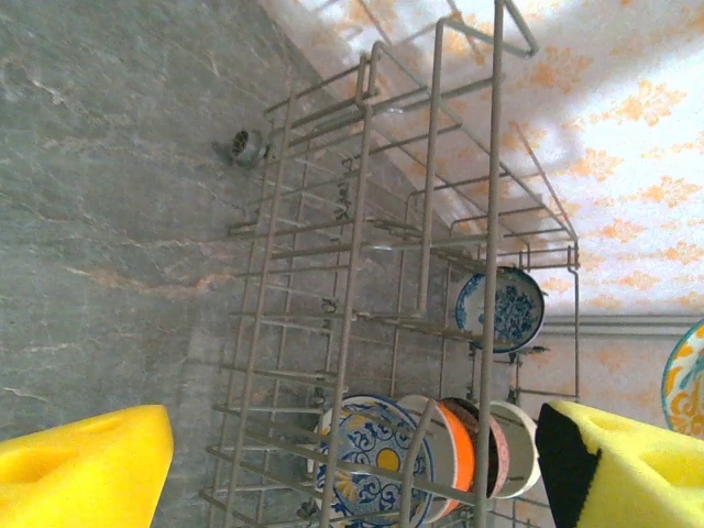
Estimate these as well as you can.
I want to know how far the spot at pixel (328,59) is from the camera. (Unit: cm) It's 47.1 centimeters away.
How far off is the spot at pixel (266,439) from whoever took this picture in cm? The spot at pixel (266,439) sits about 35.5 centimeters away.
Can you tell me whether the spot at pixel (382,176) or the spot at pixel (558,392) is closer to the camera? Closer: the spot at pixel (382,176)
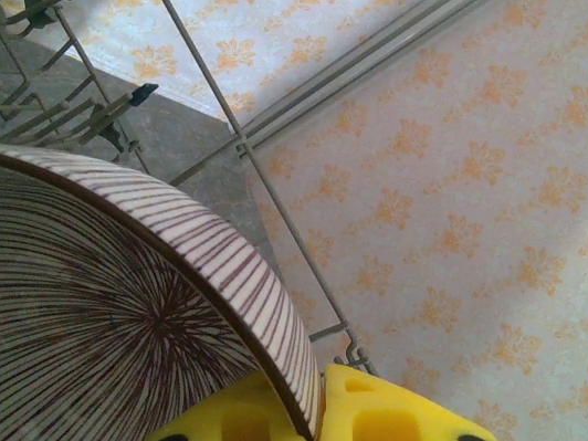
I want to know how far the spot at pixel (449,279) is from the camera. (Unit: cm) It's 52.0 centimeters away.
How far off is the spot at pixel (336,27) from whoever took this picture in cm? The spot at pixel (336,27) sits about 53.0 centimeters away.
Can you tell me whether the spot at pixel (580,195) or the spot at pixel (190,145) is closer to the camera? Closer: the spot at pixel (580,195)
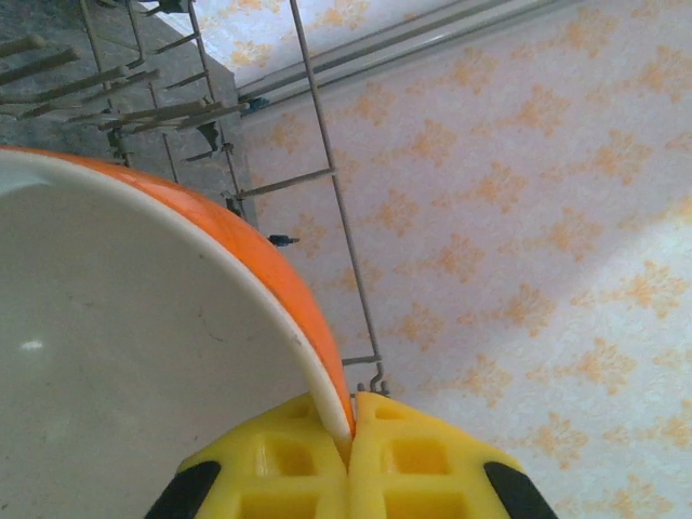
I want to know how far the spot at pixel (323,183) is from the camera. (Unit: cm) It's 55.4 centimeters away.
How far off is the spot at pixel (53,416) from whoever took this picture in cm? The spot at pixel (53,416) sits about 11.8 centimeters away.
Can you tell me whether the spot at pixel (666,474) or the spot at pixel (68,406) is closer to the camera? Closer: the spot at pixel (68,406)
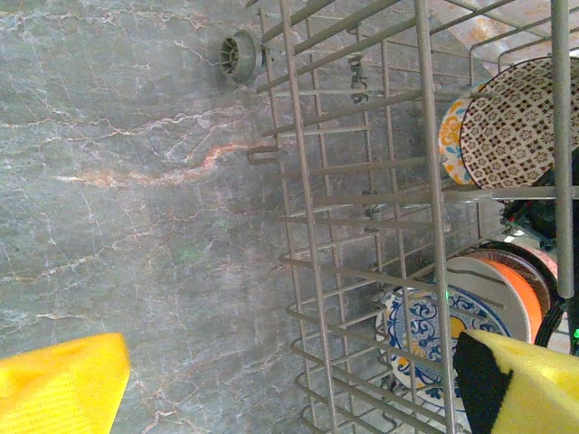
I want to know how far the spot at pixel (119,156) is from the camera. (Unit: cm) It's 22.5 centimeters away.
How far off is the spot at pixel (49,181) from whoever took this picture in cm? The spot at pixel (49,181) sits about 20.1 centimeters away.
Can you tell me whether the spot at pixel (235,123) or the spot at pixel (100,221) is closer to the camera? Closer: the spot at pixel (100,221)
